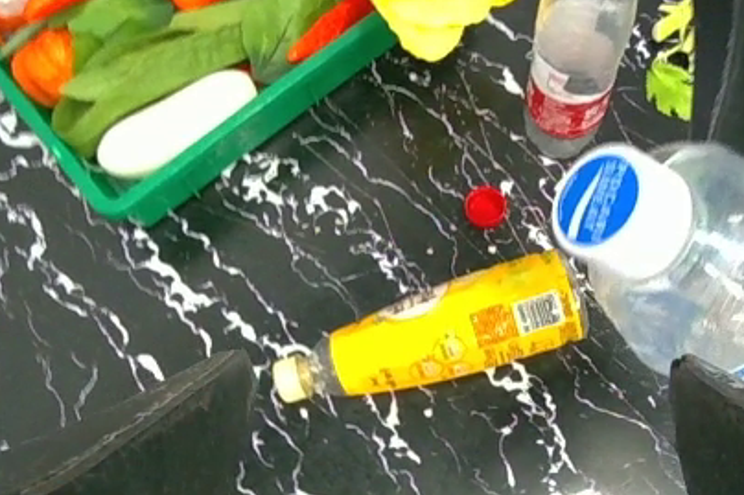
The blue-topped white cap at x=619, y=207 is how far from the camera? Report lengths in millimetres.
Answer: 171 millimetres.
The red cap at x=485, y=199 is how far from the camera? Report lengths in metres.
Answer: 0.574 metres.
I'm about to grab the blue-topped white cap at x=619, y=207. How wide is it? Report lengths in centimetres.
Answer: 3.4 centimetres.
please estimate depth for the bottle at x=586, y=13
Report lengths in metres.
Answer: 0.443 metres.
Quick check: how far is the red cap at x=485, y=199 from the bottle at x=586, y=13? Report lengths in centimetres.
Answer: 17.7 centimetres.
